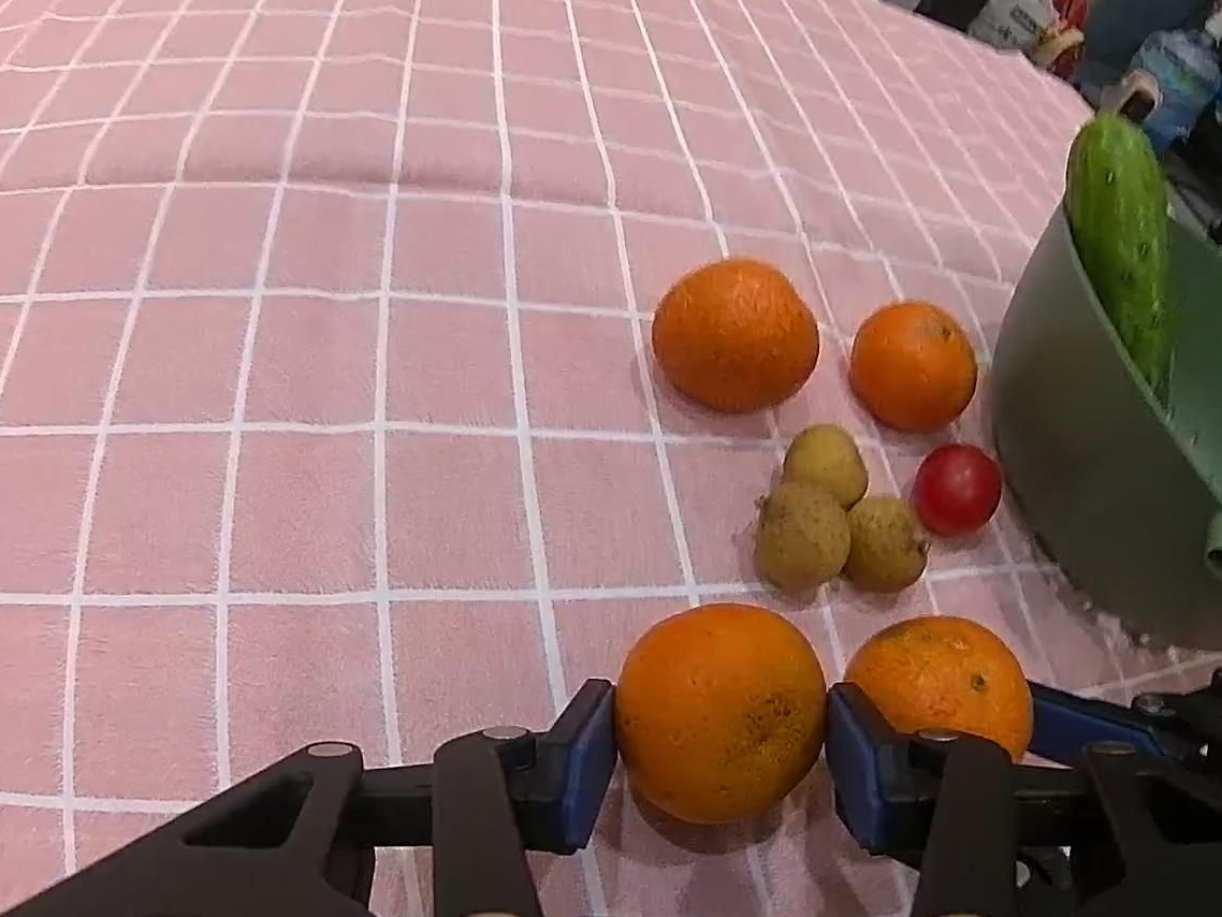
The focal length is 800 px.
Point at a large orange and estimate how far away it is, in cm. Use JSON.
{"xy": [723, 687], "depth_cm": 13.5}
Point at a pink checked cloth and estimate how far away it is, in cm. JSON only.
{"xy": [281, 227], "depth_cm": 21.2}
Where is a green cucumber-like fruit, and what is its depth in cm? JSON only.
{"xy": [1116, 188], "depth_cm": 21.9}
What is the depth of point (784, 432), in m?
0.250
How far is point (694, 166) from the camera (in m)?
0.307
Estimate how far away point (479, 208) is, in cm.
24.8
